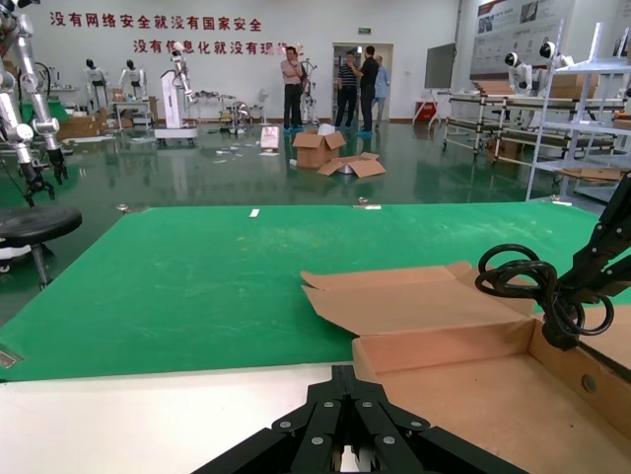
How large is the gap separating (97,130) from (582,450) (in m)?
5.909

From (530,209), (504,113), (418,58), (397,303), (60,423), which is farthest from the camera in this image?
(418,58)

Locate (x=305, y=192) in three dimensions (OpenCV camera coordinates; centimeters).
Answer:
(-6.8, -38.3, 345.6)

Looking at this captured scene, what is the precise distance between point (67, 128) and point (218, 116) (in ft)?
7.070

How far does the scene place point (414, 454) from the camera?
104 millimetres

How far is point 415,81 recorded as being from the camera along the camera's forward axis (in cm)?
641.5

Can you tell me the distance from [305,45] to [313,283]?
6179mm

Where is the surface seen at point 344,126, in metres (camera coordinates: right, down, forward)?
(0.505, -1.719, 6.158)

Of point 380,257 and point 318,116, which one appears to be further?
point 318,116

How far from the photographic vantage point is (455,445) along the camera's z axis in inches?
3.85

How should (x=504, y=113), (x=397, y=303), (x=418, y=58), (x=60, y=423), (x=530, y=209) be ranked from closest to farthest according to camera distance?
(x=60, y=423), (x=397, y=303), (x=530, y=209), (x=504, y=113), (x=418, y=58)

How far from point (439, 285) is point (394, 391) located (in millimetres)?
257

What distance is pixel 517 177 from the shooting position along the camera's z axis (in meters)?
3.991

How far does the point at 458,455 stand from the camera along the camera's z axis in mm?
93

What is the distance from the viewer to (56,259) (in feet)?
6.650

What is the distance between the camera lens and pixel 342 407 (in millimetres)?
125

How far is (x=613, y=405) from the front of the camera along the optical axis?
14.24 inches

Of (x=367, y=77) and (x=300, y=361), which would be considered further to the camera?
(x=367, y=77)

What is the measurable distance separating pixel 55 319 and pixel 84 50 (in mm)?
6523

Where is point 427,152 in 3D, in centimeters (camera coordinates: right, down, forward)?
(146.7, -105.6, 494.8)

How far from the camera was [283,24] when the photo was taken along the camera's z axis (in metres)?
5.879

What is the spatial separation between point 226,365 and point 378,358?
175mm
